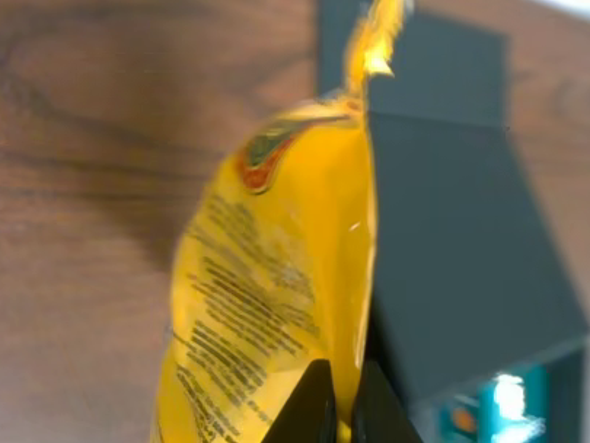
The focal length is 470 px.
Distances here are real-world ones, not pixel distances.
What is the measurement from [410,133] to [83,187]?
20.2 cm

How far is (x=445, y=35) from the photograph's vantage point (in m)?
0.345

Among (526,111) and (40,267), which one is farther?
(526,111)

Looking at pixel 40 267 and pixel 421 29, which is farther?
pixel 421 29

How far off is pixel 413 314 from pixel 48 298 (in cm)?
17.6

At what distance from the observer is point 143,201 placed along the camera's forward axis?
0.236 m

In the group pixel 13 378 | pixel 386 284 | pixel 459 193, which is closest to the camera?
pixel 13 378

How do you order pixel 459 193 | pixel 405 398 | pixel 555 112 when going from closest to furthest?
pixel 405 398 → pixel 459 193 → pixel 555 112

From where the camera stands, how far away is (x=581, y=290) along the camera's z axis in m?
0.483

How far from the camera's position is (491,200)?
334mm

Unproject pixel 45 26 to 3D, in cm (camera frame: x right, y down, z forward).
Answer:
(-10.5, -8.3, 21.0)

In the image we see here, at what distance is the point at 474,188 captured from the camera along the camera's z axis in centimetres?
32.9

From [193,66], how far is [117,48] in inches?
1.42

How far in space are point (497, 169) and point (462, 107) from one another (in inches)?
2.21

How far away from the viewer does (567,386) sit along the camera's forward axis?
1.150ft

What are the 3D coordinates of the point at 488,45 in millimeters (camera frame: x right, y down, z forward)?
(160, -145, 375)

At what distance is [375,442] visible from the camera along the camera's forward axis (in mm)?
61

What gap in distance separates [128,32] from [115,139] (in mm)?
50

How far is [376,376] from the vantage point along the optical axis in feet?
0.270

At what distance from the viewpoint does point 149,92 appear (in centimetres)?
23.4

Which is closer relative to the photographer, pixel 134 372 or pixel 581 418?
pixel 134 372

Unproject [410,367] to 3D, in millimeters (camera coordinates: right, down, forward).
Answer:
(59, 75, 237)
